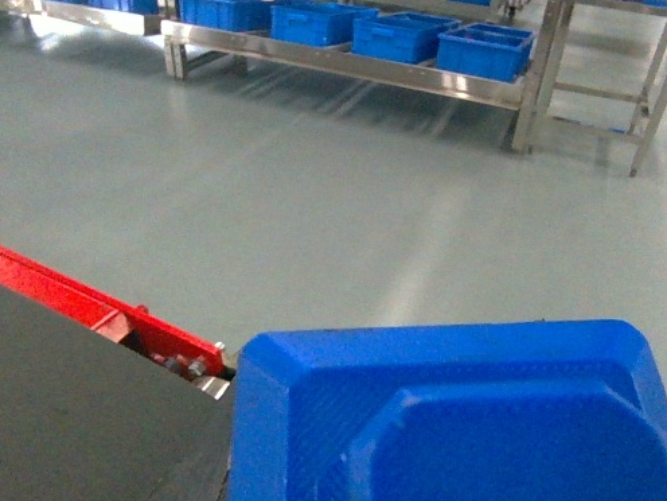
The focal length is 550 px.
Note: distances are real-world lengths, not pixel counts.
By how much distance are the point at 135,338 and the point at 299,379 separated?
1.466 ft

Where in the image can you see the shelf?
(343, 61)

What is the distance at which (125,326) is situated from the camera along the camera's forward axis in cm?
47.5

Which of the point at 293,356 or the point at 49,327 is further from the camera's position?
the point at 49,327

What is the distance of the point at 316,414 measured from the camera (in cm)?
6.7

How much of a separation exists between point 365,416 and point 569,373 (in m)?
0.026

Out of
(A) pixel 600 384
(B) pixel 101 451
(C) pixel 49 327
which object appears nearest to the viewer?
(A) pixel 600 384

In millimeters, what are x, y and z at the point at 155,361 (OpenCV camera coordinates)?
(-151, 94, 470)

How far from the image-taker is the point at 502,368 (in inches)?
2.64

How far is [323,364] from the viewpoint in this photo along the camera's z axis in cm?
6.9

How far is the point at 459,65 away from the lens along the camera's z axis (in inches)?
92.64

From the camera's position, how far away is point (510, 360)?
6.7 centimetres

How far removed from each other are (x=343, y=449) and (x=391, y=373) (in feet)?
0.036

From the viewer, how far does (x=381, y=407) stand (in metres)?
0.065

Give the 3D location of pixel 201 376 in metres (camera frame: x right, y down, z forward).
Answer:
(-0.107, 0.102, 0.445)

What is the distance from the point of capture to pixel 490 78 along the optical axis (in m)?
2.327

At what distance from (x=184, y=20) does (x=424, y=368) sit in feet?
10.238

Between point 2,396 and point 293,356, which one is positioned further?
point 2,396
